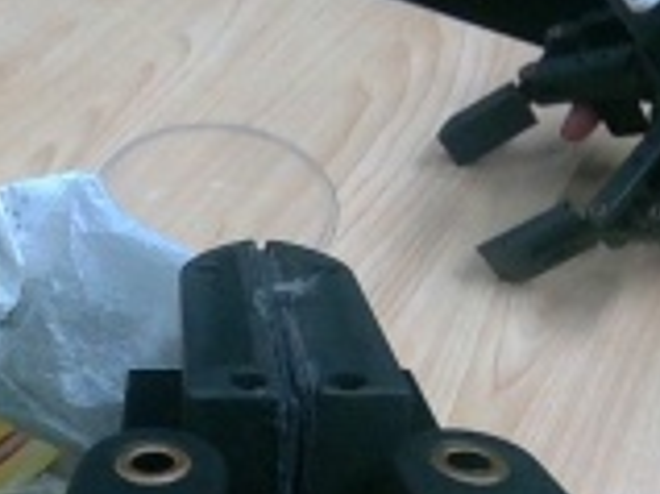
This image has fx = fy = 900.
Is the gap between the camera and the spot at pixel [64, 379] smaller than 6.1 cm?
=> No.
Compared with the spot at pixel [163, 213], is the spot at pixel [139, 479] closer to the camera?
=> Yes.
the depth at the spot at pixel [508, 400] (centimeters)?
=> 34.4 cm.
Tell me the distance between the camera and the spot at pixel [363, 205]. Answer in centimeters.
=> 41.3 cm.
Guess how far the spot at pixel [471, 222] is from the lens. Answer in centimeters.
=> 41.6 cm.
I'd like the distance from the camera to the spot at pixel [458, 350]. Answer in centimeters.
=> 35.9 cm.
Give the 3D distance separating the spot at pixel [163, 213] and the spot at pixel [139, 479]. Answer in centimeters.
=> 32.8 cm.
